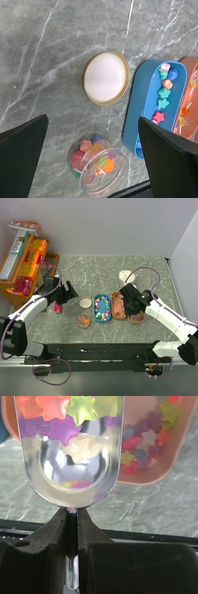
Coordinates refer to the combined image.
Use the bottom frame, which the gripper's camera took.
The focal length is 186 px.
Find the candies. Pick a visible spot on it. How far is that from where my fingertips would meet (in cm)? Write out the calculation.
Where the fingertips would meet: at (72, 510), depth ≈ 14.9 cm
Candies: at (81, 405), depth ≈ 9.5 cm
Forward = object depth - fingertip depth = 9.5 - 14.9 = -5.4 cm
Right of the fingertips ≈ 0.6 cm
Down from the fingertips ≈ -6.0 cm
Total distance = sqrt(forward^2 + right^2 + down^2) = sqrt((-5.4)^2 + 0.6^2 + (-6.0)^2) = 8.1 cm
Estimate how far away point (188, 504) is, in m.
0.300
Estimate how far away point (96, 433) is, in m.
0.102
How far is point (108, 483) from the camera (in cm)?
11.5
